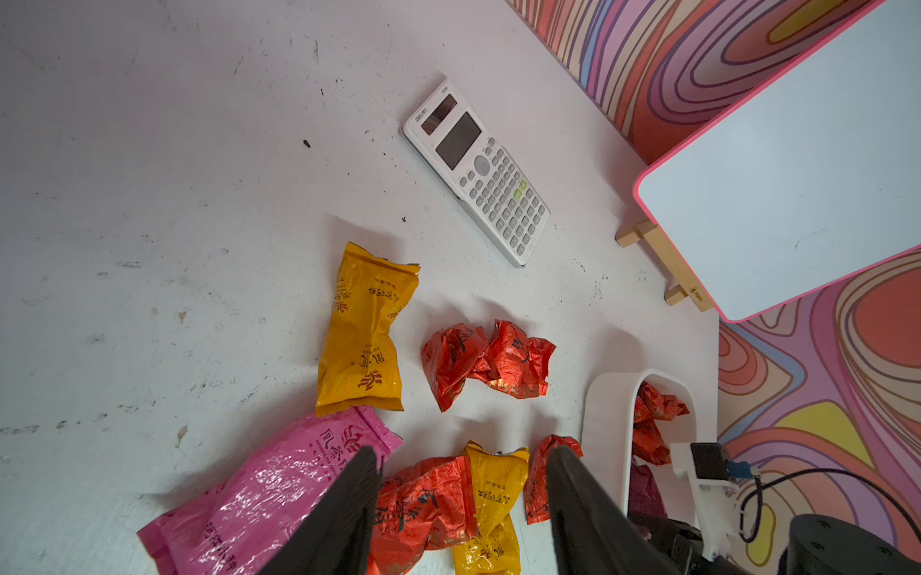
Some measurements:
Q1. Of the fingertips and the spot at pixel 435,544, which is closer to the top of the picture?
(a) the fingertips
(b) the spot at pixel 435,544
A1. a

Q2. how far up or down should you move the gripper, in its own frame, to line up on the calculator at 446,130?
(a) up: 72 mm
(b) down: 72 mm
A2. a

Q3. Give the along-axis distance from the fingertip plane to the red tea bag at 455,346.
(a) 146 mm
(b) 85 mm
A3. a

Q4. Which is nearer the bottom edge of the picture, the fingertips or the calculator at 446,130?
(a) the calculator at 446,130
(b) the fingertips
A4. b

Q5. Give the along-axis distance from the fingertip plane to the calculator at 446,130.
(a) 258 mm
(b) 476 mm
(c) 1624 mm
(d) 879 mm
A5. a

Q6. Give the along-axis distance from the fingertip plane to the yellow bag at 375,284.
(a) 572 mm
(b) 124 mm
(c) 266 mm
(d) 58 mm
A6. b

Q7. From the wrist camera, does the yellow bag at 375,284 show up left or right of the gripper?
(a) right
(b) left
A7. b

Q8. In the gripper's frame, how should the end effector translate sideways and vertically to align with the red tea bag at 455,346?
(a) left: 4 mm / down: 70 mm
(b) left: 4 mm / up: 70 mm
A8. a

